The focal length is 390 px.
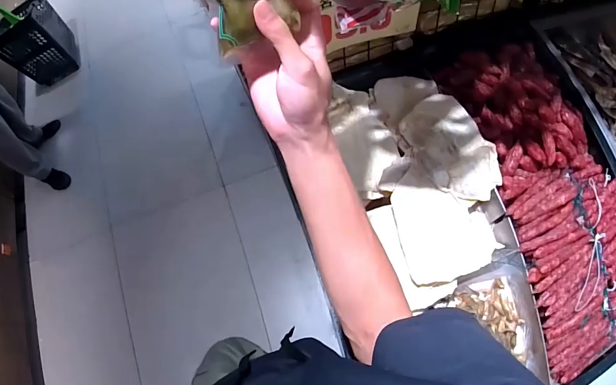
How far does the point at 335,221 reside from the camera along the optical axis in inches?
15.11

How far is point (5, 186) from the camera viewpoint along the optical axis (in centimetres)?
167.4

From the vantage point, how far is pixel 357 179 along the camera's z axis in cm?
75.4

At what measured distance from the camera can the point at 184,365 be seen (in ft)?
4.916

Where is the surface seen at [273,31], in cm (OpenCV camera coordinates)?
(-2.1, -13.0, 30.1)

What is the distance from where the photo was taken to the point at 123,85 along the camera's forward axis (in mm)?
2082

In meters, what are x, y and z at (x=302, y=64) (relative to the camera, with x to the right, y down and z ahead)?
(0.000, -0.105, 0.315)

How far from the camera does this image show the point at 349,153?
2.501 ft

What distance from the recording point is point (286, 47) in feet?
1.017

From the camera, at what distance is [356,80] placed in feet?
2.847

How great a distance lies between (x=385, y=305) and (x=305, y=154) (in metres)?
0.186

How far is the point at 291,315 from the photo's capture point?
158.0 centimetres

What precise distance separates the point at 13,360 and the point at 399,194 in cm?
181.1

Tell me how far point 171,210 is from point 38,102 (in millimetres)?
1456

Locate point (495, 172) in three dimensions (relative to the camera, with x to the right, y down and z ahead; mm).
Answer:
(400, -48, 755)
